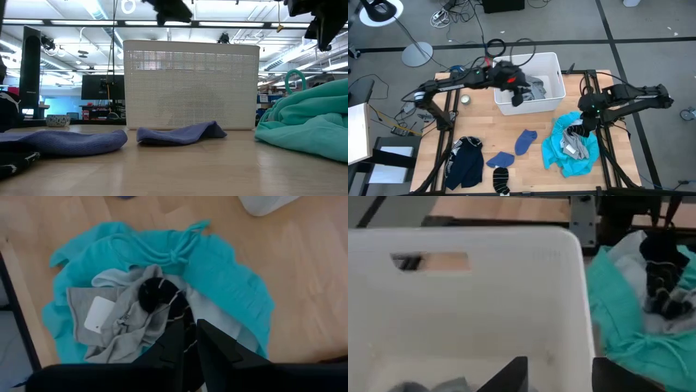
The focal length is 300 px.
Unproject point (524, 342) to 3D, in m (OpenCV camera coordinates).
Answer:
(0.004, 0.067, 0.410)

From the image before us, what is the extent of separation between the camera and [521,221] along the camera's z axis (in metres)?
0.651

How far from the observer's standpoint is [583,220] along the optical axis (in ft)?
2.057

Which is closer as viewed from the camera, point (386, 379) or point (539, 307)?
point (539, 307)

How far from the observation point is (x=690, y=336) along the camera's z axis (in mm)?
372

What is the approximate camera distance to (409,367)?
438 mm

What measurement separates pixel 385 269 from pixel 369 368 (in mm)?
170

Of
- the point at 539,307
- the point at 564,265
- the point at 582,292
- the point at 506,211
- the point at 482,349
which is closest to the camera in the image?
the point at 582,292

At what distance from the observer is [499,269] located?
1.073 ft

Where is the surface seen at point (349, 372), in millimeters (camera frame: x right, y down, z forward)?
(-220, 101, 388)

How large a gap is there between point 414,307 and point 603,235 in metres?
0.372

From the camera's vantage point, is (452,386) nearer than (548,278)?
No

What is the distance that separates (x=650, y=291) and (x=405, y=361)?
14.40 inches

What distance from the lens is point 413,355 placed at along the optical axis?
0.447 m

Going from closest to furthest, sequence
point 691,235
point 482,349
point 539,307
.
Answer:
point 539,307
point 482,349
point 691,235

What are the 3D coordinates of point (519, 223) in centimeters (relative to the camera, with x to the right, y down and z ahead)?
(-0.5, -14.5, 64.5)

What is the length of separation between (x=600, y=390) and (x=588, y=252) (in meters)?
0.504

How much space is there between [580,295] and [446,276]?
0.543 ft

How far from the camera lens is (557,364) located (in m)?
0.387

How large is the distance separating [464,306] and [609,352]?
19.8cm

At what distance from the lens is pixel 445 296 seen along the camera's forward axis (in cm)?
36.2

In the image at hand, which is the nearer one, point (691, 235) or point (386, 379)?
point (386, 379)

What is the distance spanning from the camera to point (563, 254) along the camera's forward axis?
300 mm
